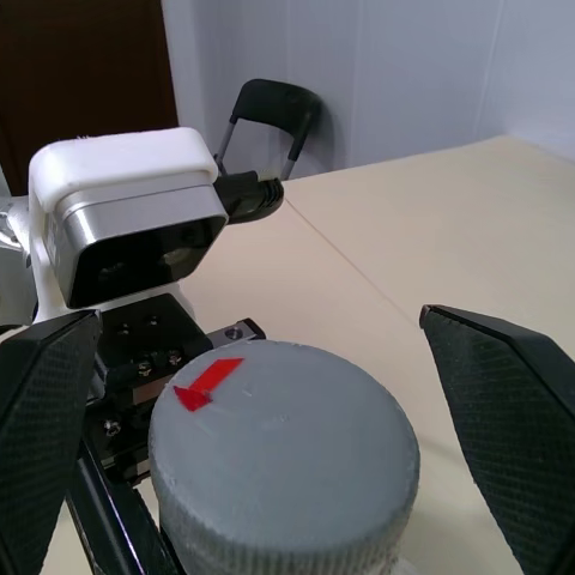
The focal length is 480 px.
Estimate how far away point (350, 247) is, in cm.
51.5
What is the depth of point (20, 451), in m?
0.063
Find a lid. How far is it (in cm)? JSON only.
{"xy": [280, 449], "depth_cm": 7.6}
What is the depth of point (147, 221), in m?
0.109
